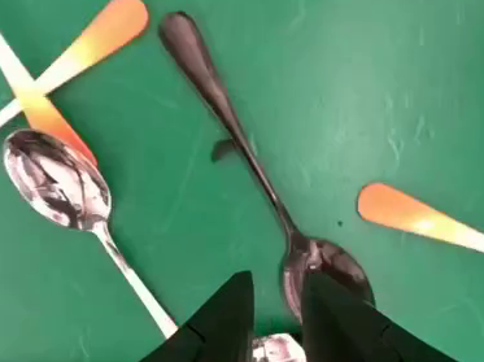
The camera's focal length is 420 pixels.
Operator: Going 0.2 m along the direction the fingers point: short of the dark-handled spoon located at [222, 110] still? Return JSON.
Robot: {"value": false}
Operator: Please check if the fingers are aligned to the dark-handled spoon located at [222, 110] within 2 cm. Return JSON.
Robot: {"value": false}
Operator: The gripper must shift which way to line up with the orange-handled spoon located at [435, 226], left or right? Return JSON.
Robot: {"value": "right"}
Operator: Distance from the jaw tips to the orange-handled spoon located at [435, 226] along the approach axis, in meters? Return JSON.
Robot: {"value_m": 0.096}
